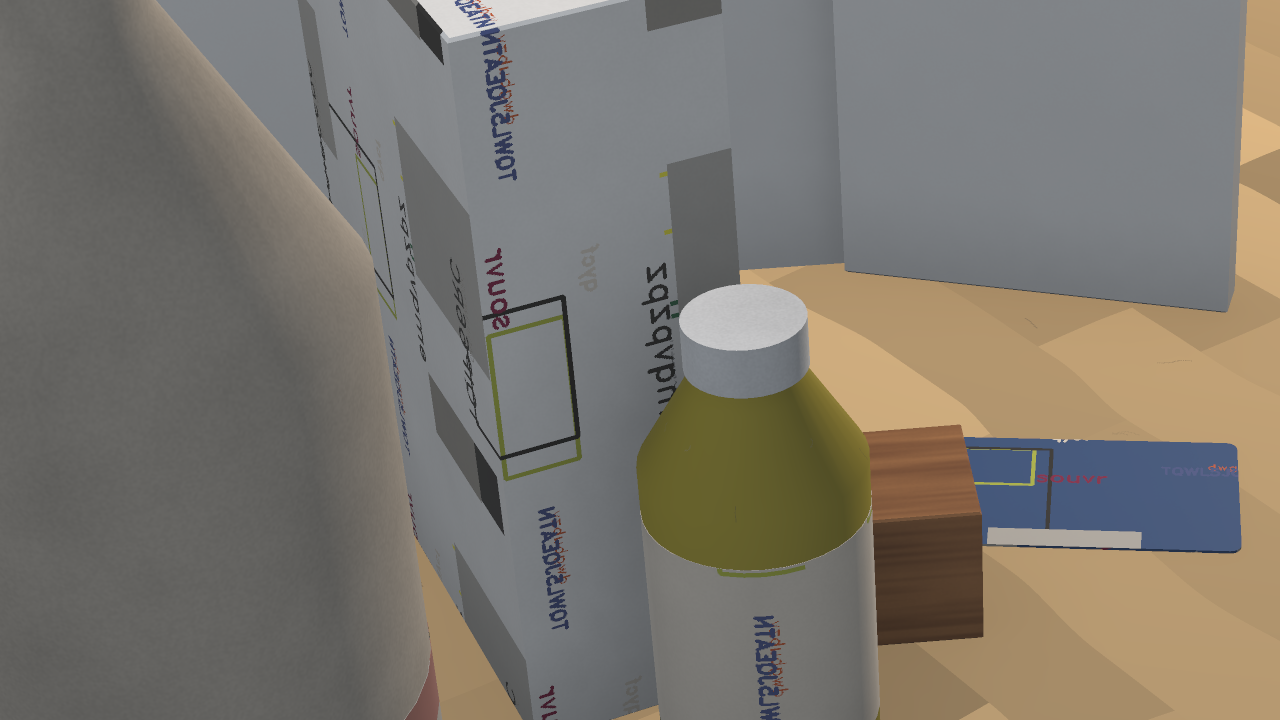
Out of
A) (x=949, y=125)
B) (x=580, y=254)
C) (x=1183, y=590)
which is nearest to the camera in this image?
(x=580, y=254)

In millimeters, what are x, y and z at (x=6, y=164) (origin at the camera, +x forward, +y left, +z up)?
(410, 96, 30)

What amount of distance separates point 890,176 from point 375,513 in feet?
1.460

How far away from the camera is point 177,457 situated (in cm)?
41.6

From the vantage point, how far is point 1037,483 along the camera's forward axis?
0.787m

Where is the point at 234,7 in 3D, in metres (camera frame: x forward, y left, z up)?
(0.856, 0.128, 0.112)

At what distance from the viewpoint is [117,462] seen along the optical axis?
1.357 ft

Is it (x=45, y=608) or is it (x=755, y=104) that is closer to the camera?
(x=45, y=608)

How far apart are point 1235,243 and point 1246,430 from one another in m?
0.077

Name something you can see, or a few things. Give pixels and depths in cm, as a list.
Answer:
- card (1107,494): 78.0 cm

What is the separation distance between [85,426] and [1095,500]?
426 millimetres

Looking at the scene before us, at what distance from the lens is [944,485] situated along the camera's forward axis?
2.360ft

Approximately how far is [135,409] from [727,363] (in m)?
0.229

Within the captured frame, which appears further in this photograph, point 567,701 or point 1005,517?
point 1005,517

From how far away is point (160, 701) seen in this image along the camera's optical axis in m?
0.438

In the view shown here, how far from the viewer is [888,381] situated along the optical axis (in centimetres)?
84.2

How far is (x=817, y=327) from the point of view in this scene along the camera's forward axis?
872mm

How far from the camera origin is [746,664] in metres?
0.649
